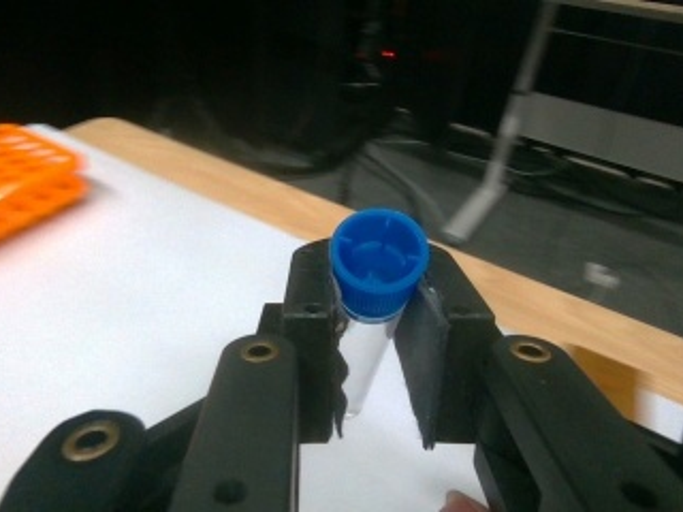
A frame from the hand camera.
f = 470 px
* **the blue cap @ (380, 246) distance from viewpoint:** 86 mm.
